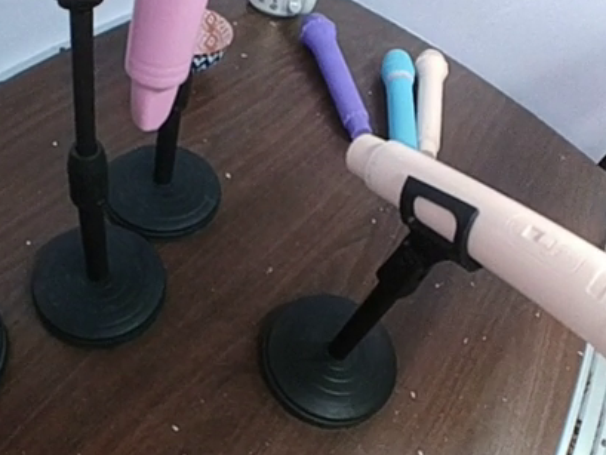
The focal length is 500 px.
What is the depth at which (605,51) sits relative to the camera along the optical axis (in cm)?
69.8

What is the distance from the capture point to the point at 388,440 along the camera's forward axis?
1.183 ft

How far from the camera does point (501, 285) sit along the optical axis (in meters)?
0.500

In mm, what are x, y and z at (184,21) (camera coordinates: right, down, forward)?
(-50, -91, 202)

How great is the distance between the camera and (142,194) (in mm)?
418

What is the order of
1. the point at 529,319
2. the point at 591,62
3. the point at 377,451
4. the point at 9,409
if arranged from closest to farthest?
the point at 9,409
the point at 377,451
the point at 529,319
the point at 591,62

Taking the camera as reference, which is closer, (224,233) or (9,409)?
(9,409)

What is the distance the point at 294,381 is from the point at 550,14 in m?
0.730

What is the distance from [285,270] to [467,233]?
239 mm

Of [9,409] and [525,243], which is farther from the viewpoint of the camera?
[9,409]

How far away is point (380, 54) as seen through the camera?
73.1 centimetres

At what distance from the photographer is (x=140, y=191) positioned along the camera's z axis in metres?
0.420

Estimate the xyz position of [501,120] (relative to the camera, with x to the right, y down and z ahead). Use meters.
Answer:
(0.305, -0.168, 0.720)

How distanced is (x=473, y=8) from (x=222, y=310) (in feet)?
2.318

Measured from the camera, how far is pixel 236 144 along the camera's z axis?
0.518 m

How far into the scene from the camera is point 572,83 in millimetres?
765

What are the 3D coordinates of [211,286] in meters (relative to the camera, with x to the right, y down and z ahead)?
(-0.075, 0.048, 0.403)

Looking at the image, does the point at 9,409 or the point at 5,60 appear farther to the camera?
the point at 5,60

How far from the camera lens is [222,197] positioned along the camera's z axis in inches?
18.36

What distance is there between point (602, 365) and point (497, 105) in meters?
0.436

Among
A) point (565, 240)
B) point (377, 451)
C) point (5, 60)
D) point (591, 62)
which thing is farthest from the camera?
point (591, 62)

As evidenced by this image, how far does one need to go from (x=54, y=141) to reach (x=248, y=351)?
0.946ft

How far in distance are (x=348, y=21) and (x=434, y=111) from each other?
265mm
